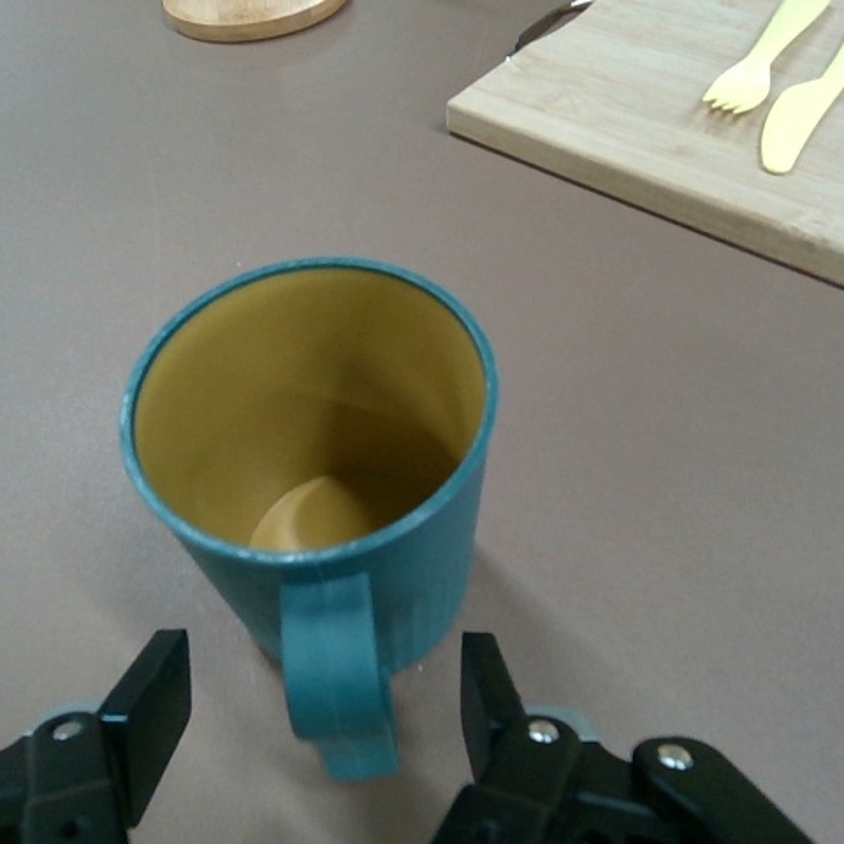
(1) how much distance between gripper fingers and the handle located at (x=324, y=688)
A rough figure will do. Say it as you would aloud.
Solution: Four centimetres
